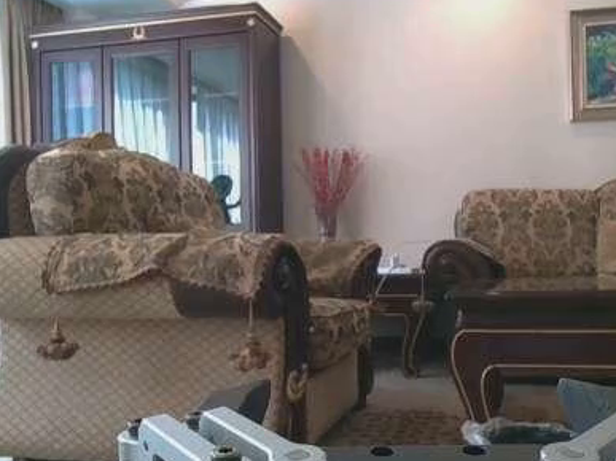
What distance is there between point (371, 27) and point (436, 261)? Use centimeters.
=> 178.9 cm
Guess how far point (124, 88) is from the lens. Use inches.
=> 157.2 in
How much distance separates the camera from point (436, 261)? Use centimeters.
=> 282.7 cm
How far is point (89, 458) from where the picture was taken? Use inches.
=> 69.5 in
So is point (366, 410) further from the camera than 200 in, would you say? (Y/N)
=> N
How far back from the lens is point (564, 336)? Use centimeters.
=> 154.1 cm
